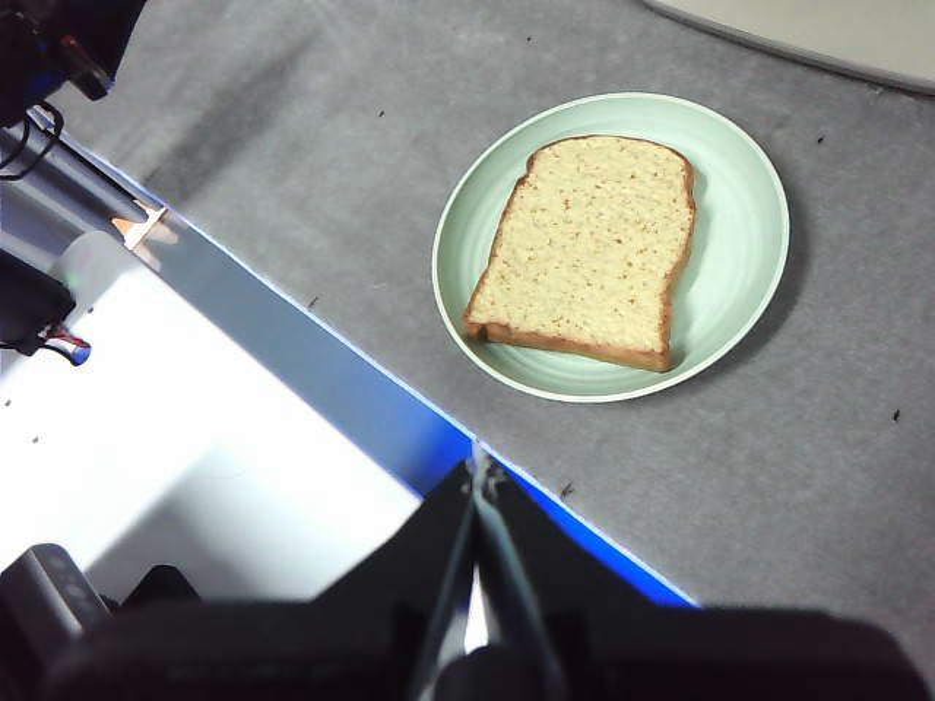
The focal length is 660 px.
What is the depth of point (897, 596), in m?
0.29
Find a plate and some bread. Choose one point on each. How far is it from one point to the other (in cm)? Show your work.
Plate: at (725, 288), depth ≈ 36.0 cm
Bread: at (592, 244), depth ≈ 37.4 cm
Offset across the image ≈ 7.5 cm
Depth offset = 37.4 - 36.0 = 1.4 cm
Distance = √(offset across the image² + depth offset²) = √(7.5² + 1.4²) = 7.6 cm
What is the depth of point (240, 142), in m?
0.53
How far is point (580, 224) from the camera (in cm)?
38.2
